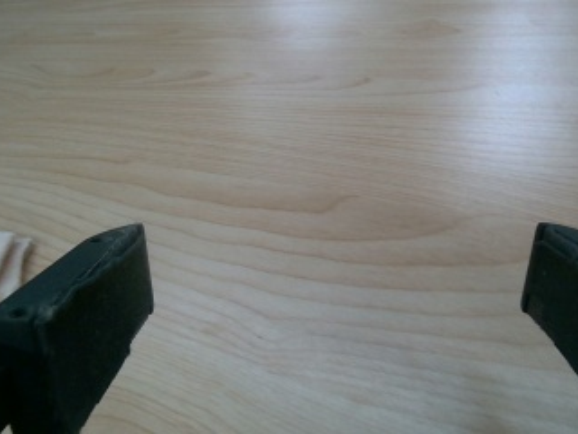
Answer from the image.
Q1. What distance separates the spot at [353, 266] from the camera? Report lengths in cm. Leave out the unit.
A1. 15.6

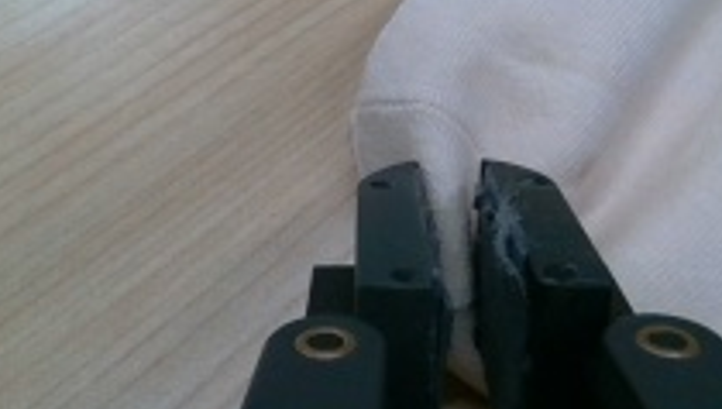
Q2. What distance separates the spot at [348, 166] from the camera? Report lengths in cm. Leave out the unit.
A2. 12.4

